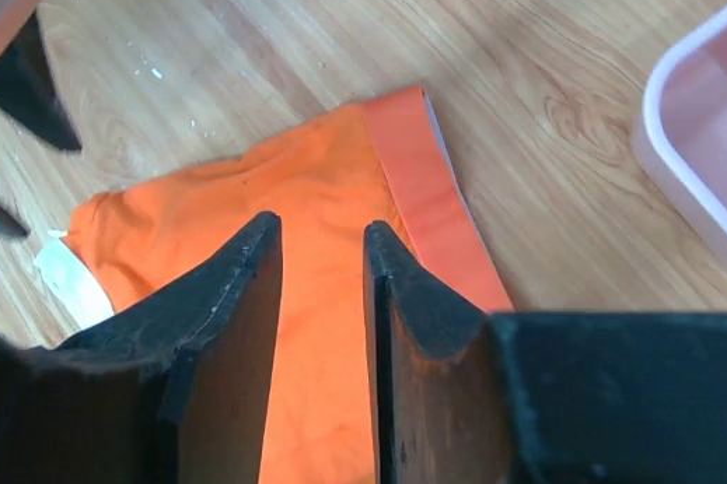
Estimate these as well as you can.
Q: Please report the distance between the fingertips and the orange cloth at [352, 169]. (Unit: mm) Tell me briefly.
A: 156 mm, roughly.
